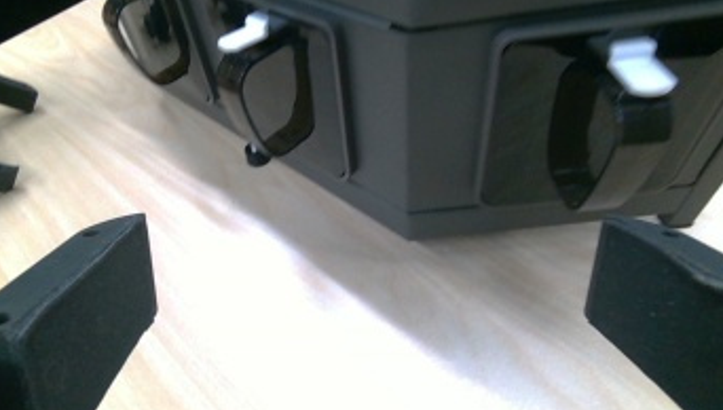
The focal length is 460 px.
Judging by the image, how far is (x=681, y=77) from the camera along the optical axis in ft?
0.517

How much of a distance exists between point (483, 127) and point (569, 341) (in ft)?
0.339

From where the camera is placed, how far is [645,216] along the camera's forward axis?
21.9 cm

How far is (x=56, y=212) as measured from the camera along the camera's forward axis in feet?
0.923

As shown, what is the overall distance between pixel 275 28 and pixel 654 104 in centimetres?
13.1

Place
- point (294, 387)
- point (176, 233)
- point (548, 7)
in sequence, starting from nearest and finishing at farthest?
point (548, 7) → point (294, 387) → point (176, 233)

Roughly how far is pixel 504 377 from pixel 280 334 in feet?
0.328

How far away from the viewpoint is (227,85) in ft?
0.601

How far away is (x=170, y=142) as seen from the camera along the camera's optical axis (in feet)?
1.034

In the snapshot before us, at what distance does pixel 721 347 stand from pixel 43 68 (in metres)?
0.498

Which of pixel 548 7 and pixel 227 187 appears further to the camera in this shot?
pixel 227 187

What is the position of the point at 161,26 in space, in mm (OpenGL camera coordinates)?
(-111, 99, -246)

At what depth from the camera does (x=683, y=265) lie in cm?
7.6

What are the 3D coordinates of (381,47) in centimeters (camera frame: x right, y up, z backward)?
(0.6, 5.2, -15.3)

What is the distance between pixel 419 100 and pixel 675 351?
106mm

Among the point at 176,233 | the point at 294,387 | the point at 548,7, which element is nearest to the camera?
the point at 548,7

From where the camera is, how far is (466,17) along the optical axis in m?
0.138

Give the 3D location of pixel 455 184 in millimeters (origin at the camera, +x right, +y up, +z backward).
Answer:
(38, 8, -194)

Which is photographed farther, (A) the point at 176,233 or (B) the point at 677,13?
(A) the point at 176,233

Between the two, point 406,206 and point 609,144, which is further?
point 406,206

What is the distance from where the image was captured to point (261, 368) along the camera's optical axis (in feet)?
0.674

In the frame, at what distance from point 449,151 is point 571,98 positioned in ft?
0.147

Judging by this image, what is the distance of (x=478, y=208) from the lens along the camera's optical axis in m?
0.204
